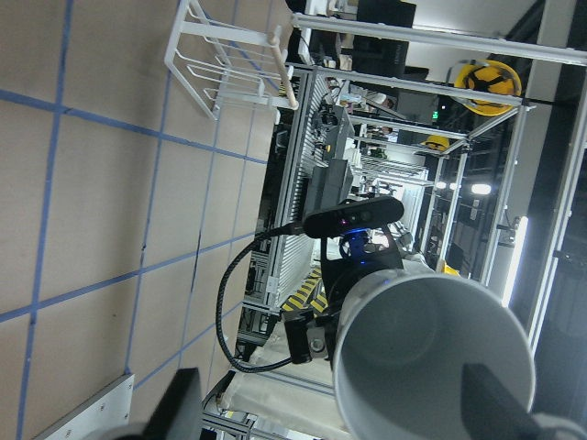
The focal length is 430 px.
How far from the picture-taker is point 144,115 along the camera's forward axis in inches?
25.84

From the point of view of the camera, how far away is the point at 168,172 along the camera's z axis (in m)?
0.77

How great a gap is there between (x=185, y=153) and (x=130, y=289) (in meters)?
0.27

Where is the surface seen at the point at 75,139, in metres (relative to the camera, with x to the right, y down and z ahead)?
(-0.272, -0.101, 0.524)

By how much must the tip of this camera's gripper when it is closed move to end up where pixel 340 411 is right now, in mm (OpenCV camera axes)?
(11, 43, 65)

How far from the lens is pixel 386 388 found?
28.4 cm

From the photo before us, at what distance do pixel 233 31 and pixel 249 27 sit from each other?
1.217 ft

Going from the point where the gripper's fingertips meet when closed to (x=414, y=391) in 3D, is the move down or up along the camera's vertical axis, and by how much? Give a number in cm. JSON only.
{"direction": "down", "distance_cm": 5.5}

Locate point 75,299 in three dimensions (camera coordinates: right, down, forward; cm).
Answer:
(-30.5, 10.8, 58.9)

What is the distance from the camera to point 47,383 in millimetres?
568

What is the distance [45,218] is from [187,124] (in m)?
0.36

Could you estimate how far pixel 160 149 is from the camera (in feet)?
2.39

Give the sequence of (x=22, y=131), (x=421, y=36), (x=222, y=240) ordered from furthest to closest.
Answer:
(x=421, y=36)
(x=222, y=240)
(x=22, y=131)

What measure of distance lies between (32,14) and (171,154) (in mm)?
354

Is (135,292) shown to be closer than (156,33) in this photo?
No

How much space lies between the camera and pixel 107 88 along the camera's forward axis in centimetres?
56.2

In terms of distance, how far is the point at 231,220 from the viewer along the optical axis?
3.858 feet

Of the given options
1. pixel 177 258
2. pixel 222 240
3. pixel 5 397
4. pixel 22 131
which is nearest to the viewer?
pixel 22 131

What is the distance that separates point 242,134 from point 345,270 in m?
0.83

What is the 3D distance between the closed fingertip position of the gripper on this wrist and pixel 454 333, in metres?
0.16

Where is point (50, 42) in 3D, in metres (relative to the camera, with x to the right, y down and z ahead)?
(-0.264, -0.193, 0.456)

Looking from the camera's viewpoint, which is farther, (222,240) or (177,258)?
(222,240)

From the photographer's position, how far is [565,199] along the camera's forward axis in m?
1.33

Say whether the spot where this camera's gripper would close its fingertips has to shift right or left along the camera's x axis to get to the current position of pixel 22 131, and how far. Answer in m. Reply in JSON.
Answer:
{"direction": "left", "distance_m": 0.299}

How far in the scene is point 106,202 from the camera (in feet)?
2.01

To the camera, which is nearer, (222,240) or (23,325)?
(23,325)

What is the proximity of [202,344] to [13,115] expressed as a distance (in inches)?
33.18
